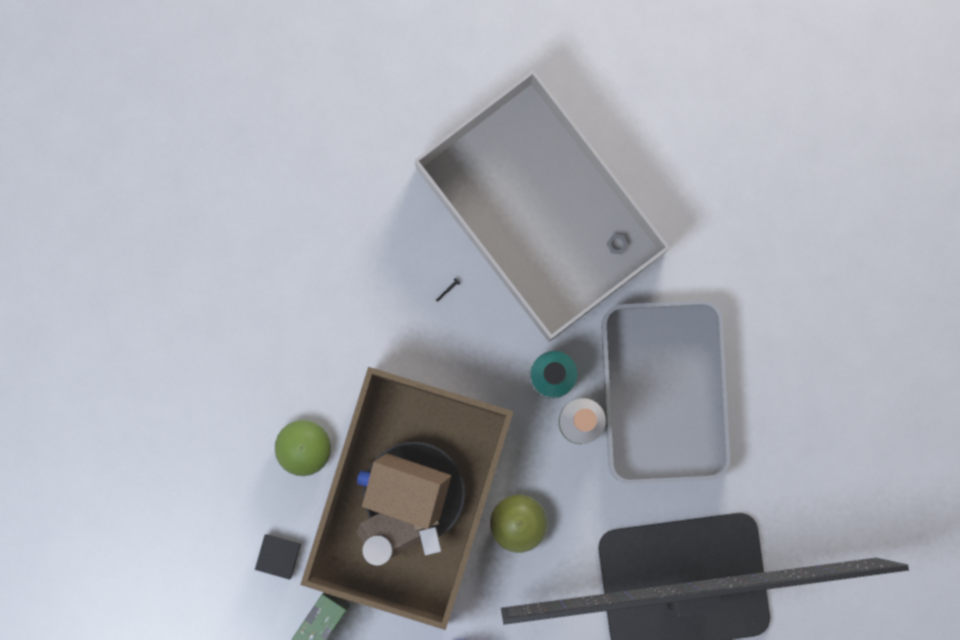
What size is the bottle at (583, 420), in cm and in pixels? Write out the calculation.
Real span: about 6.3 cm
Endpoints: (560, 432), (602, 411)
Span in pixels = sqrt((602 - 560)^2 + (432 - 411)^2) = 47 px
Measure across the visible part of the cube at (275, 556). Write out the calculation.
Real span: about 5.1 cm
Endpoints: (259, 551), (295, 562)
Span in pixels = sqrt((295 - 259)^2 + (562 - 551)^2) = 38 px
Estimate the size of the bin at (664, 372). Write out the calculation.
Real span: about 24.4 cm
Endpoints: (661, 302), (670, 481)
Span in pixels = sqrt((670 - 661)^2 + (481 - 302)^2) = 179 px
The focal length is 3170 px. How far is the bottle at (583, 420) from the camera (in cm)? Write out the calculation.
Depth = focal length * real span / span in pixels = 3170 * 6.3 / 47 = 424.9 cm
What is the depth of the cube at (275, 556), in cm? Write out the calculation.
Depth = focal length * real span / span in pixels = 3170 * 5.1 / 38 = 425.4 cm
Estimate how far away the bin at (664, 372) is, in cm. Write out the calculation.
Depth = focal length * real span / span in pixels = 3170 * 24.4 / 179 = 432.1 cm
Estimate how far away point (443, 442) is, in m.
4.33
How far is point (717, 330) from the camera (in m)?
4.32
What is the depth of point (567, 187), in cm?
434.4
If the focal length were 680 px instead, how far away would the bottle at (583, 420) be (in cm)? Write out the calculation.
Depth = focal length * real span / span in pixels = 680 * 6.3 / 47 = 91.1 cm
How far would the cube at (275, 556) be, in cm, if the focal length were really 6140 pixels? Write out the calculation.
Depth = focal length * real span / span in pixels = 6140 * 5.1 / 38 = 824.1 cm
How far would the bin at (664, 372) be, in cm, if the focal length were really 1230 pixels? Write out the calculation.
Depth = focal length * real span / span in pixels = 1230 * 24.4 / 179 = 167.7 cm
